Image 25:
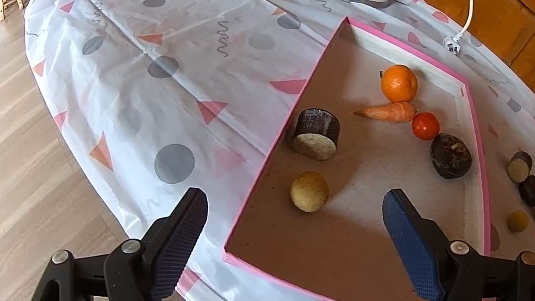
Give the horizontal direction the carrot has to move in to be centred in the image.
left

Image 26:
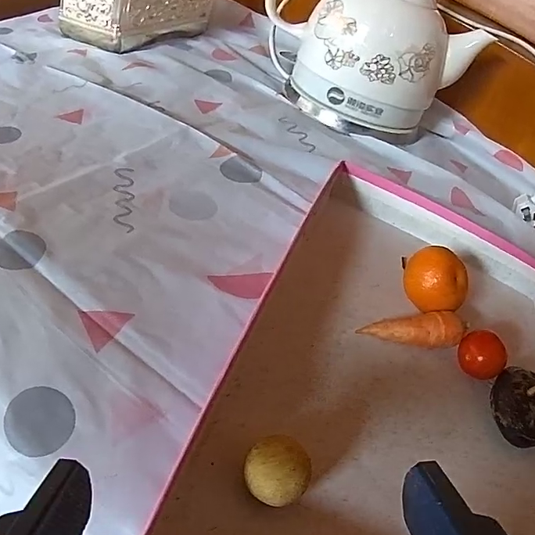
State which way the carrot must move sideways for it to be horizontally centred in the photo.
left

